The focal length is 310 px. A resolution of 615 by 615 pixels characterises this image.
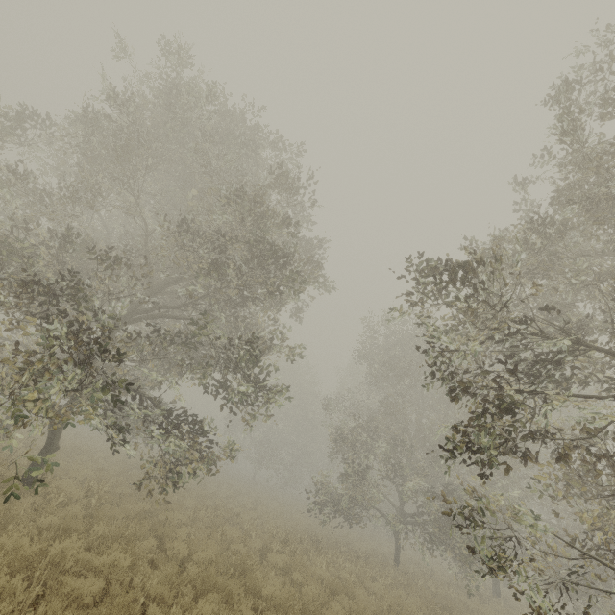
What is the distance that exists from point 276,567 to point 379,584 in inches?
171

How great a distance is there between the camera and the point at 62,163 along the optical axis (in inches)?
503

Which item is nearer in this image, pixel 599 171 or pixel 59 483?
pixel 599 171

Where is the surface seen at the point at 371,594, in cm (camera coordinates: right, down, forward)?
(226, 1017, 1090)

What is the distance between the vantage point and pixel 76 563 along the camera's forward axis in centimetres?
607

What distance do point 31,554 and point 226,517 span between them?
33.5 feet

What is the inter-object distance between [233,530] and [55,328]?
29.4ft

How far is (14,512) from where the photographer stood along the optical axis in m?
6.56

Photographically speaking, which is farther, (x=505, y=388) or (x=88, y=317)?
(x=88, y=317)

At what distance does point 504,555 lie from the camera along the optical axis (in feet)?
17.8

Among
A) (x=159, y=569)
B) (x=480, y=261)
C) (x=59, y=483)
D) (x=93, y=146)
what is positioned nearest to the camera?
(x=480, y=261)

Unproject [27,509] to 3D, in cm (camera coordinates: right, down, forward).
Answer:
(-618, 446, 679)

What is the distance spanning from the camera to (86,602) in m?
4.79

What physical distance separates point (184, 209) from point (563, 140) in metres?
13.9

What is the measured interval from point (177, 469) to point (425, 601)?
35.8 feet

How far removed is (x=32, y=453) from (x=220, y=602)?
36.4 ft

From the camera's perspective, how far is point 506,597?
1756cm

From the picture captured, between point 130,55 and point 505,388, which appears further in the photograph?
point 130,55

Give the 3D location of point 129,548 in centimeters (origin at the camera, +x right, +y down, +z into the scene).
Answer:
(-352, 476, 608)

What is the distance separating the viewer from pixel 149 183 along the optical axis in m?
12.6

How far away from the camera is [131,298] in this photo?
11.9 metres

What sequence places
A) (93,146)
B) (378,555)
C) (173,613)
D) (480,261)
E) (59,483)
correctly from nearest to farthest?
(480,261)
(173,613)
(59,483)
(93,146)
(378,555)
